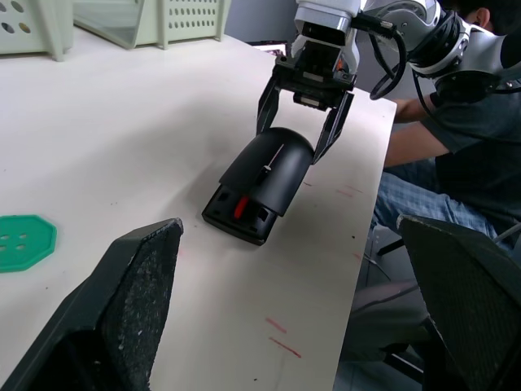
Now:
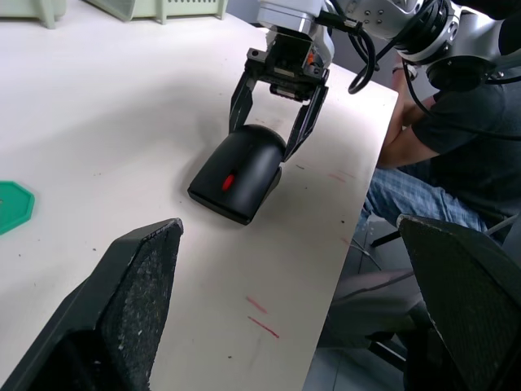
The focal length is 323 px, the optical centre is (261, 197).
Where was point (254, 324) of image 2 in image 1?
[275, 345]
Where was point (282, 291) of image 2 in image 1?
[300, 310]
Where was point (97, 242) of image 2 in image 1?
hidden
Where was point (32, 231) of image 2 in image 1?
[56, 263]
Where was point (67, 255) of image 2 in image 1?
hidden
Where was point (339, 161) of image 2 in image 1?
[345, 176]
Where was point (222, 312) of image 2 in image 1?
[244, 334]
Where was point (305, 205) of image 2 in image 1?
[316, 222]
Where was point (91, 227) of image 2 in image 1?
hidden
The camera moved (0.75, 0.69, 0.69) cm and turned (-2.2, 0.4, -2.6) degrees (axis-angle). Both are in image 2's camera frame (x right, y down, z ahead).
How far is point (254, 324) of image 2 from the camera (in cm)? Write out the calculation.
Match in image 1: (275, 345)
Lens distortion: small
Without the rotation = (275, 345) rotated by (2.2, -0.4, 2.6) degrees = (266, 331)
Parallax in x = 266 - 254 = 12 px
Pixels from centre = 266 - 261 = 5 px
Depth = (focal length · move right - pixels from centre · move ahead) / parallax = (323 · 0.75 - 5 · 0.69) / 12 = (242.25 - 3.45) / 12 = 238.8 / 12 = 19.9 cm
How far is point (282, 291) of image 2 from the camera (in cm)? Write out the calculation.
Match in image 1: (300, 310)
Lens distortion: small
Without the rotation = (300, 310) rotated by (2.2, -0.4, 2.6) degrees = (292, 298)
Parallax in x = 292 - 282 = 10 px
Pixels from centre = 292 - 261 = 31 px
Depth = (focal length · move right - pixels from centre · move ahead) / parallax = (323 · 0.75 - 31 · 0.69) / 10 = (242.25 - 21.39) / 10 = 220.86 / 10 = 22.1 cm
